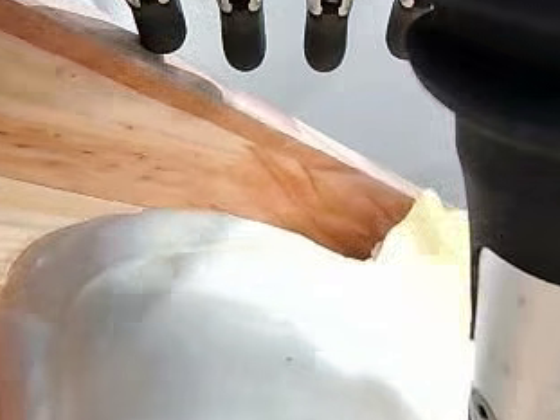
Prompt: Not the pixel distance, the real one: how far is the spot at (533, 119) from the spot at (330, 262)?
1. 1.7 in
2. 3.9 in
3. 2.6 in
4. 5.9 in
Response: 2. 3.9 in

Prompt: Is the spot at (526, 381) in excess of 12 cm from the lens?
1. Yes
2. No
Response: 2. No

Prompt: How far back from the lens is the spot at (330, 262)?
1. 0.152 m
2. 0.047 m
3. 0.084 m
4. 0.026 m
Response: 1. 0.152 m

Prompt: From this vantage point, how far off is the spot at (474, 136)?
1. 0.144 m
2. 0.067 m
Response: 2. 0.067 m

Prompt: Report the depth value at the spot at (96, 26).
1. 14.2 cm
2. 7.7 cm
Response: 1. 14.2 cm

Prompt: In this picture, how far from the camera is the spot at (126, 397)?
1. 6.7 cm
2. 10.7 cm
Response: 2. 10.7 cm

